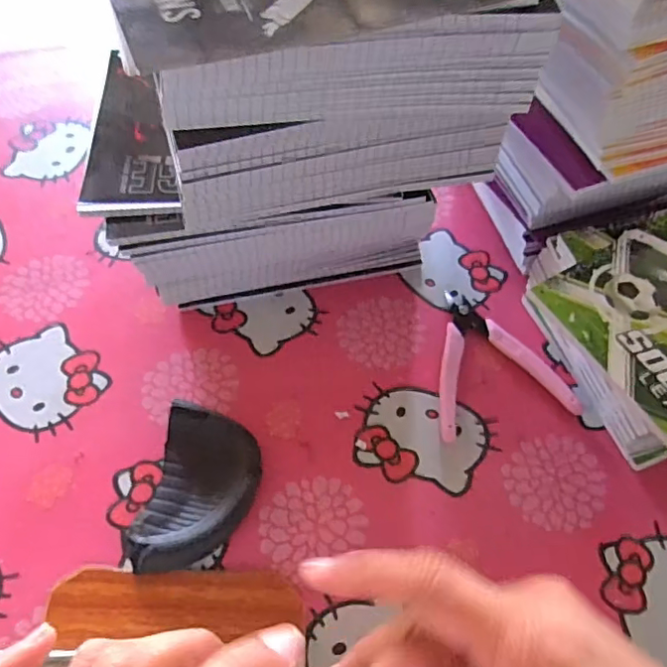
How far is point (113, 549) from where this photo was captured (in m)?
0.345

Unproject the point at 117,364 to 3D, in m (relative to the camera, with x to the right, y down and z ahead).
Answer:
(-0.157, 0.023, 0.410)

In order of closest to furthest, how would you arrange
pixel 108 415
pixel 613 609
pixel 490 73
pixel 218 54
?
pixel 218 54
pixel 490 73
pixel 613 609
pixel 108 415

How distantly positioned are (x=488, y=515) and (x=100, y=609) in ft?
0.785

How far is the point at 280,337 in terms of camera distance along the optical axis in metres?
0.424

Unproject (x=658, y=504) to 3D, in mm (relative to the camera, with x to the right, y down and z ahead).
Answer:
(213, 112, 368)

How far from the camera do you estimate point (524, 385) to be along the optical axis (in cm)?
40.7

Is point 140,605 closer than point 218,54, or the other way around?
point 218,54

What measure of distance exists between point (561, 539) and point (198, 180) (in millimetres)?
309

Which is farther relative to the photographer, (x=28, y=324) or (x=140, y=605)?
(x=28, y=324)

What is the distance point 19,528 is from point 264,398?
0.172 m

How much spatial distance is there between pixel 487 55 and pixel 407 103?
0.151 feet

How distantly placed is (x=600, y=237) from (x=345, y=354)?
0.636ft

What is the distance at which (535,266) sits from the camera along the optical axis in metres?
0.427

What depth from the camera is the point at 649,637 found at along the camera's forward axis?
328 millimetres

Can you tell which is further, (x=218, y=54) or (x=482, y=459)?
(x=482, y=459)

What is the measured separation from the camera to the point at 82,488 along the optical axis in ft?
1.193

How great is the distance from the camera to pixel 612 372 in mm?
327

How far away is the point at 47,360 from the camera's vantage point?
1.346 ft

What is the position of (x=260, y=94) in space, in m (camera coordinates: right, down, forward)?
(-0.037, -0.119, 0.281)

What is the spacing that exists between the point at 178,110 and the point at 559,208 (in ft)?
0.802

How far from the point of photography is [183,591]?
1.087 feet

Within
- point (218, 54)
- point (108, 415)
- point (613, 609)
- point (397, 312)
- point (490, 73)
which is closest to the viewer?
point (218, 54)
